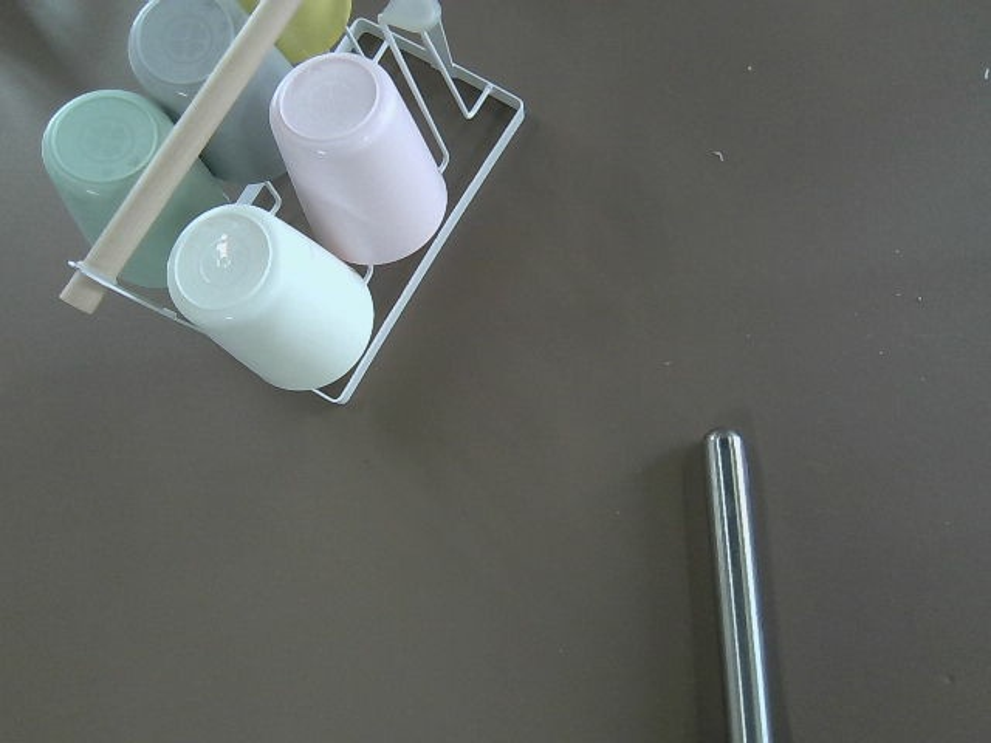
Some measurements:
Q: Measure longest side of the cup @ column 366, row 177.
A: 10.2cm
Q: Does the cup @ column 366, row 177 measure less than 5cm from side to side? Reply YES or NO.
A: NO
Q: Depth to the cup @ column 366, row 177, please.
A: 32.6cm
